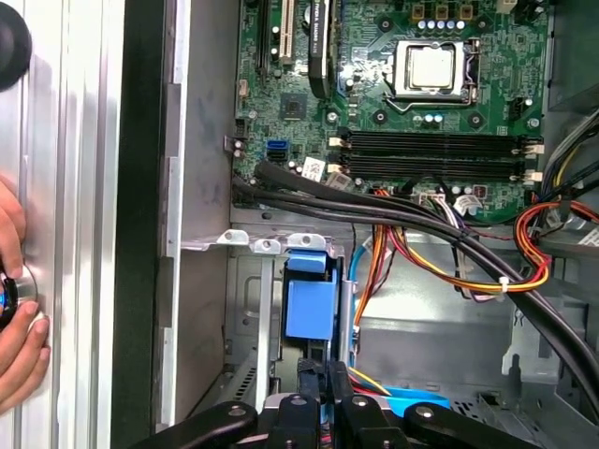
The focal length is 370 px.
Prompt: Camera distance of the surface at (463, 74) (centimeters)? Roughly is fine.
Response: 29 cm

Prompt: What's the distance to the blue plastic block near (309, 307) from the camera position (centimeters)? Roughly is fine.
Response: 17 cm

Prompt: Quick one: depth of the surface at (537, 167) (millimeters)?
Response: 280 mm

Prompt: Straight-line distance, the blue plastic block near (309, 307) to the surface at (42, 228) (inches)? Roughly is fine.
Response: 12 in

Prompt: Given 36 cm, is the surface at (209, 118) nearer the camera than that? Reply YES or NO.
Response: YES

